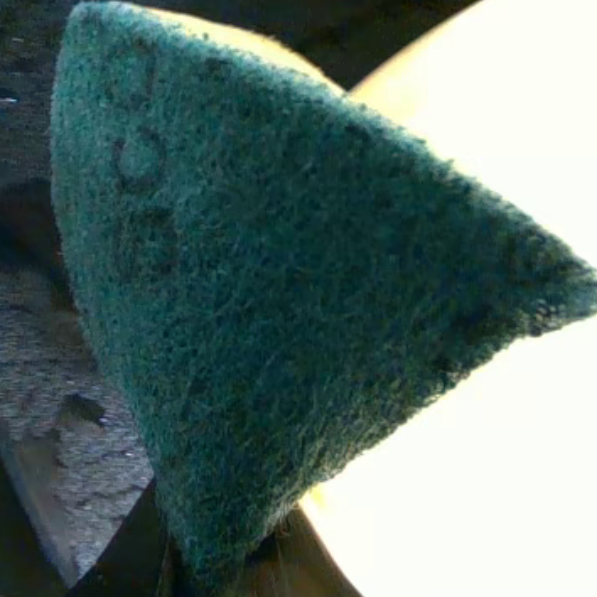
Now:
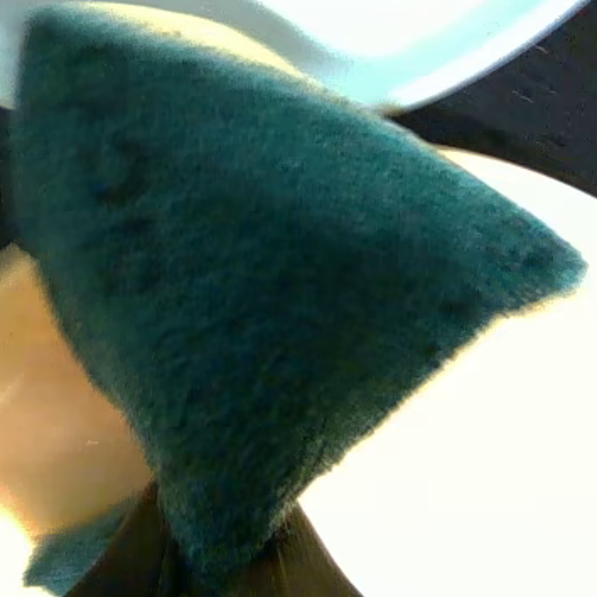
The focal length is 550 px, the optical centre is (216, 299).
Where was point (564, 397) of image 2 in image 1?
out of view
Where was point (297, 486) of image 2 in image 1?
on the gripper
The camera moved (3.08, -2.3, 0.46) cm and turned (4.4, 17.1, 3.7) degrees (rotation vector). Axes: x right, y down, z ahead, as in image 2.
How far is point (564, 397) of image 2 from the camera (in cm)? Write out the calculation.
In image 1: out of view, so can't triangulate
Depth ≈ 11.9 cm
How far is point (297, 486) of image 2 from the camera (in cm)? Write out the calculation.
In image 1: it moves with the camera, so can't triangulate
Depth ≈ 7.9 cm
